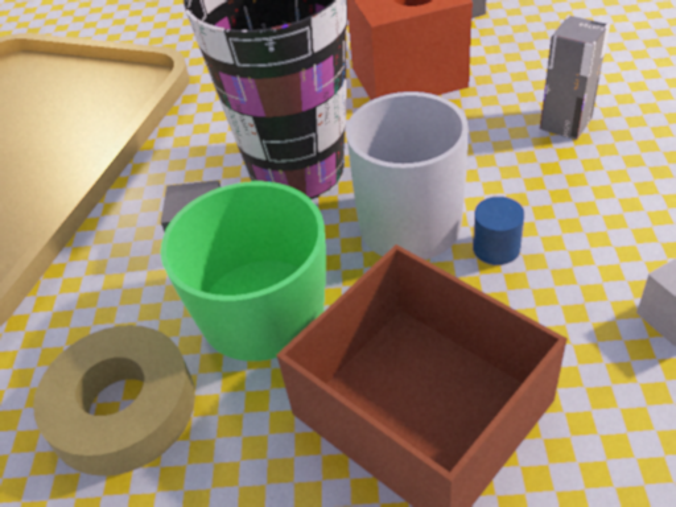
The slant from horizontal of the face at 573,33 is 2 degrees.
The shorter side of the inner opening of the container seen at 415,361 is 0.075m.
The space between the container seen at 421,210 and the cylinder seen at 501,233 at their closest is 0.008m.
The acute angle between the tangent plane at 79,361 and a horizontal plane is 0 degrees.
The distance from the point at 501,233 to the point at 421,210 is 0.042m.
